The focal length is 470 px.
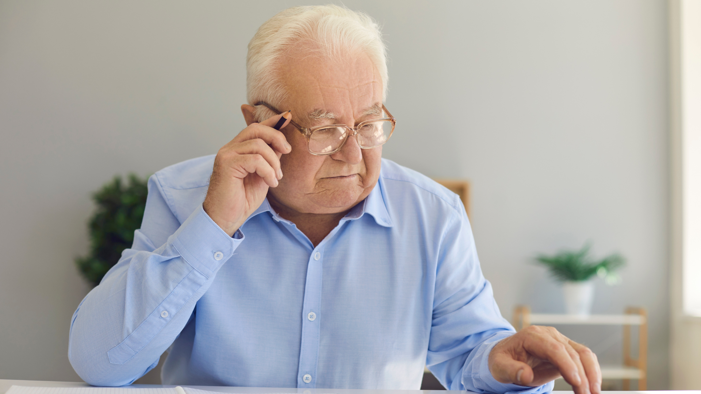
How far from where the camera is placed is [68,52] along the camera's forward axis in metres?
2.97

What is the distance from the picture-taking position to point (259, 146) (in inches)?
32.7

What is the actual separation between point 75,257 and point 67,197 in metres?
0.38

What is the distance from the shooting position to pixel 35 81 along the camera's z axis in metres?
2.94

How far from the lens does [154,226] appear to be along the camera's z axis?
3.25 ft

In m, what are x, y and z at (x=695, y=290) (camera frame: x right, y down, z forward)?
(2.24, 0.61, 3.07)

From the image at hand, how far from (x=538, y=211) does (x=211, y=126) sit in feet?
7.41

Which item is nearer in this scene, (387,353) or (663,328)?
(387,353)

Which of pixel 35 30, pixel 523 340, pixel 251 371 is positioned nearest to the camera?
pixel 523 340

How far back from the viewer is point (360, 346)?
97cm

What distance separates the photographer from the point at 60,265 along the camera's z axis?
2.92m

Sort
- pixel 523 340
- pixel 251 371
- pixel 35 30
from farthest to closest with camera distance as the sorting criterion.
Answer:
pixel 35 30, pixel 251 371, pixel 523 340

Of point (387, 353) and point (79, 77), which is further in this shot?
point (79, 77)

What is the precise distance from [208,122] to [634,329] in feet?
10.4

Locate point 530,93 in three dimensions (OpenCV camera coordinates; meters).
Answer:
(1.24, -0.71, 3.25)

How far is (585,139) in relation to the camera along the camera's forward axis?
3.26m

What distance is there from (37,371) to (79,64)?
6.32 feet

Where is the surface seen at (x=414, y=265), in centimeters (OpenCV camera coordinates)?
(14, 15, 103)

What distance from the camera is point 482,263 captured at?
127 inches

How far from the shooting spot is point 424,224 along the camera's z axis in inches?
41.7

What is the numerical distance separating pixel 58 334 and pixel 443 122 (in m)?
2.80

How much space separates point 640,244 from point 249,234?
3112mm

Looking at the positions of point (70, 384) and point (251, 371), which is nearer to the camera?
point (70, 384)
